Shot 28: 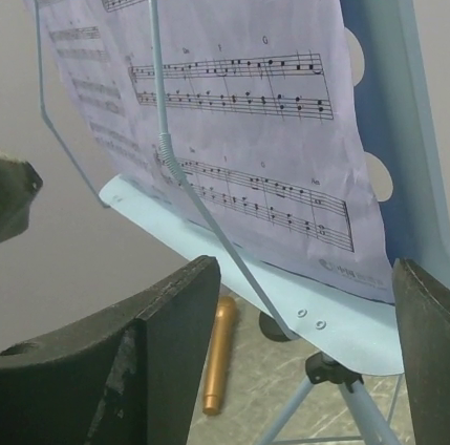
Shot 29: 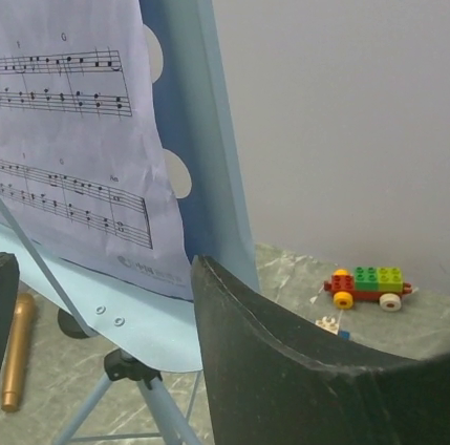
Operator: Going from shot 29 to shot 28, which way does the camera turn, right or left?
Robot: left
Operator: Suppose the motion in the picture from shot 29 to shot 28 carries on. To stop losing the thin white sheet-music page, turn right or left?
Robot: right
